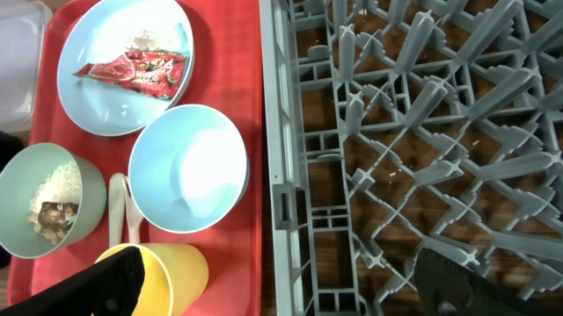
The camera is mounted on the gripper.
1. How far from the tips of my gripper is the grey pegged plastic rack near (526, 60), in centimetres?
about 29.0 cm
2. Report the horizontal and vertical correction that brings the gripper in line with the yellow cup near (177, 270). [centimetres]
left by 8.1 cm; down by 10.5 cm
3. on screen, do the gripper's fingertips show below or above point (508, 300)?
above
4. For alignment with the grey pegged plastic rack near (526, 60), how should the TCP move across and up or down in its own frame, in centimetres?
right by 21.5 cm; up by 4.6 cm
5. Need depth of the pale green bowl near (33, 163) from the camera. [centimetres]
about 32.0 cm
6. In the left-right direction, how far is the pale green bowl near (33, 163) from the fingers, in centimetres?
left by 27.9 cm
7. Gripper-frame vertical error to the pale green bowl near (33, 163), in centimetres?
down by 6.8 cm
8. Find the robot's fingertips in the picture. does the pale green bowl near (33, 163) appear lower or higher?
higher
